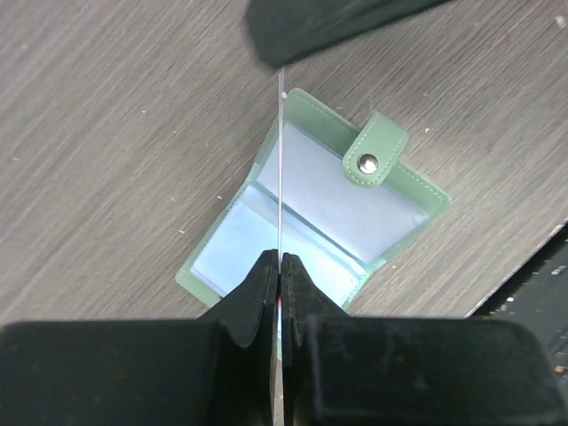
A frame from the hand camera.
Camera distance of point (97,201)? Answer: 26.2 cm
I want to know how far point (102,111) is from the camera. Answer: 26.2 cm
Relative to point (393,347), how far back does point (534,260) sit? Answer: 21.8 cm
Guess how far point (537,333) is from the lens. Answer: 25.0 cm
What's the z-distance of point (224,204) from the camera? Answer: 25.9 cm
the depth at point (534,181)? Answer: 25.0 cm
Between point (97,201) and point (537,333), how far is it? Answer: 30.8 cm
